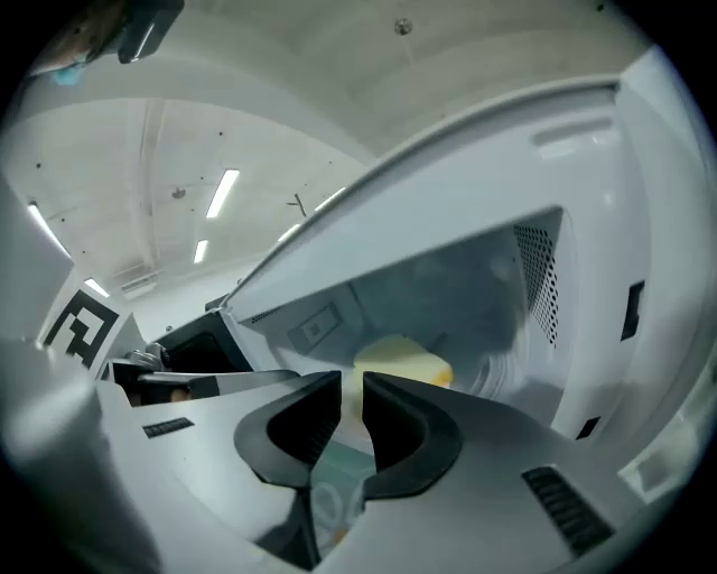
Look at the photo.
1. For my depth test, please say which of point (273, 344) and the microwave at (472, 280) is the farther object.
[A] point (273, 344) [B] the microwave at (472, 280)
[B]
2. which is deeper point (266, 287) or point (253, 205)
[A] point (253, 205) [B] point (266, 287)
[A]
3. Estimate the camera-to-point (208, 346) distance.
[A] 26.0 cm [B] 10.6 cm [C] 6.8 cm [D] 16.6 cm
[D]
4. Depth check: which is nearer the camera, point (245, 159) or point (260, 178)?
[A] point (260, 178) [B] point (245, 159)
[B]
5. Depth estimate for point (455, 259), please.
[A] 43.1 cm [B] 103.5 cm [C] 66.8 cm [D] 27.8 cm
[D]
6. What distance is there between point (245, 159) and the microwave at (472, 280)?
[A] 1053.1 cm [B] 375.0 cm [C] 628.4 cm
[B]
